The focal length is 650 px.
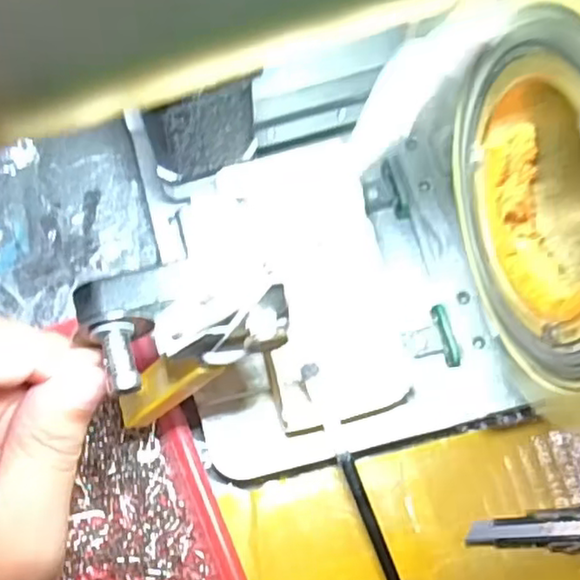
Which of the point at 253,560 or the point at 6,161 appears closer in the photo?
the point at 253,560

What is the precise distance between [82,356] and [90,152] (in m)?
0.187

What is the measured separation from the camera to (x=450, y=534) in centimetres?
28.0

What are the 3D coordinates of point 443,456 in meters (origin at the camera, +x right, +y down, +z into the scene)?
(0.068, 0.076, 0.290)

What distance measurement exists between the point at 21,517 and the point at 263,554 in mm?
128

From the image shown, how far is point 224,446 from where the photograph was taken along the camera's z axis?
27.6 cm

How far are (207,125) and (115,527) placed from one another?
0.570 ft

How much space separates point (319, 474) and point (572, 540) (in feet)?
0.366

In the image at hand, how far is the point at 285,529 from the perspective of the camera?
0.904 ft

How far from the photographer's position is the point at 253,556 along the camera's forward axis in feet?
0.888

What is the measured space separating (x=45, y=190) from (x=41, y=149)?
0.023 meters

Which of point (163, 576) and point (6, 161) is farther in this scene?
point (6, 161)

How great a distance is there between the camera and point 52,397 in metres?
0.182

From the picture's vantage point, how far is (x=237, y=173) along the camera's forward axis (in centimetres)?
27.9

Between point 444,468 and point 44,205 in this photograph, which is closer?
point 444,468

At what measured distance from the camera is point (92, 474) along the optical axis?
28.0 centimetres

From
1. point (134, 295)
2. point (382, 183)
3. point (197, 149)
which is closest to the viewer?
point (134, 295)

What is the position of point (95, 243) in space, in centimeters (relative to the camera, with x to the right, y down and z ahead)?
(-10.0, -2.2, 33.0)

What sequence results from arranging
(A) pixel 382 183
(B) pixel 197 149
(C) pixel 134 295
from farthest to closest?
(A) pixel 382 183, (B) pixel 197 149, (C) pixel 134 295

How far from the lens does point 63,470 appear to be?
0.183 m

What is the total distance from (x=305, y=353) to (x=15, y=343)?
5.30 inches

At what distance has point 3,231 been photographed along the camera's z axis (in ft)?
1.080

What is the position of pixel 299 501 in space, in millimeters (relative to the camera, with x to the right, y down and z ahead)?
(4, 95, 280)
